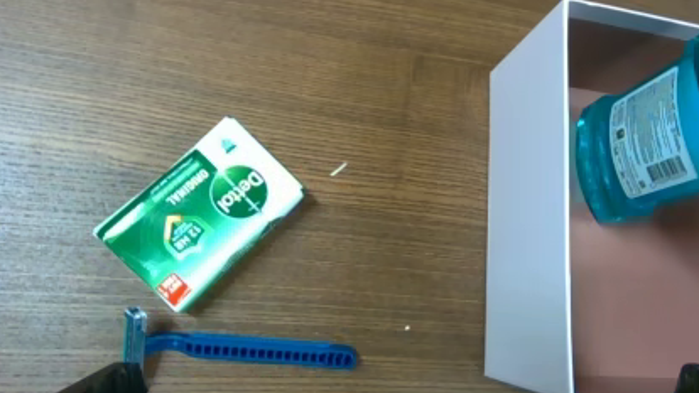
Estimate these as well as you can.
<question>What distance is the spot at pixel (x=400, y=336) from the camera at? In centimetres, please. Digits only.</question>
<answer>30.5</answer>
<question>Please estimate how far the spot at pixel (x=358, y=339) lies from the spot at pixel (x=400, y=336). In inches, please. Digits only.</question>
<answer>0.9</answer>
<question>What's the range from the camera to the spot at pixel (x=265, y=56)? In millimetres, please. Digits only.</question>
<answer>328</answer>
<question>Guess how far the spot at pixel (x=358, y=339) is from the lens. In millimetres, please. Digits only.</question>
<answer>302</answer>
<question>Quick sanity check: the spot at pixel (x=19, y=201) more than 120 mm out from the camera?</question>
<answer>yes</answer>
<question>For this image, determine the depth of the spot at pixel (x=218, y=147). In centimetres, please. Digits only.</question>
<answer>28.5</answer>
